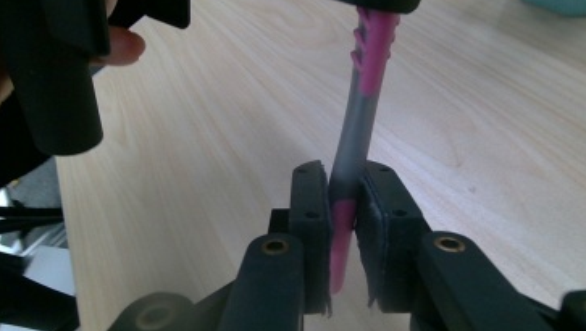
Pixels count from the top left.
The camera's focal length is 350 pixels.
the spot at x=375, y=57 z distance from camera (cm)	7.3
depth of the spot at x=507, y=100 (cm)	18.2
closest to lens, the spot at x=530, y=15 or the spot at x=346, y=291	spot at x=346, y=291
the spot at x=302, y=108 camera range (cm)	24.1
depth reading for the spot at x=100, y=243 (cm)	26.1
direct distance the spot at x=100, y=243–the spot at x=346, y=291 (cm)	18.9
